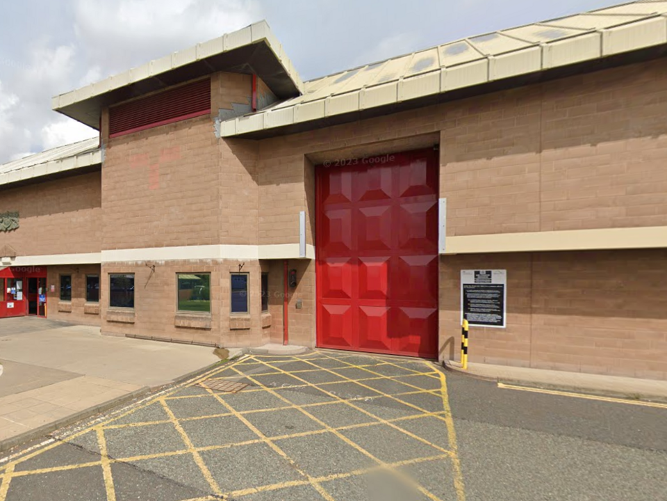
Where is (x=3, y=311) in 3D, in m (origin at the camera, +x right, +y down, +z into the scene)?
(-17.58, 3.23, 15.37)

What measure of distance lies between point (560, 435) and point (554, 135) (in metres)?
6.56

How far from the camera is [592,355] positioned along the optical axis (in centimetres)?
838

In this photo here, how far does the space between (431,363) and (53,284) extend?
1781 centimetres

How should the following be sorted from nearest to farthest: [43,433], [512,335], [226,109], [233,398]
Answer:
[43,433], [233,398], [512,335], [226,109]

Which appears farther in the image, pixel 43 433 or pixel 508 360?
pixel 508 360

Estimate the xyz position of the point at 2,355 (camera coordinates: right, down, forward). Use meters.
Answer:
(-9.35, 2.97, 8.15)

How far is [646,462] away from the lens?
4.83 m

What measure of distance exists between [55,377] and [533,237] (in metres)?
11.5

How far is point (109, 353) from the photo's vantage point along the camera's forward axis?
8975mm

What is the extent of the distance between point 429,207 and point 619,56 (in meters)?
4.88

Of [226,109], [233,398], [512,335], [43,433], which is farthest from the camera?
[226,109]

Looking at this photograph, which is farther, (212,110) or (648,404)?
(212,110)

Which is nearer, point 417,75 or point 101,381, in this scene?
point 101,381

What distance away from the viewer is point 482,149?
8957 mm

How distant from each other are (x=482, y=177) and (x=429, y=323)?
4219 millimetres

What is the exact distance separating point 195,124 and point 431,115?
7.38 metres

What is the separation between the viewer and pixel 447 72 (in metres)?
8.54

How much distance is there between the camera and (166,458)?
4.11m

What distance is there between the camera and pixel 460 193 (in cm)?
910

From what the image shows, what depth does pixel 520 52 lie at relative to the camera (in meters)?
8.18

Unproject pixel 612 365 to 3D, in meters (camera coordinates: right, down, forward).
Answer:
(6.20, 2.61, 8.29)

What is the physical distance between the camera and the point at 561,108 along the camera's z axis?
8.46 meters
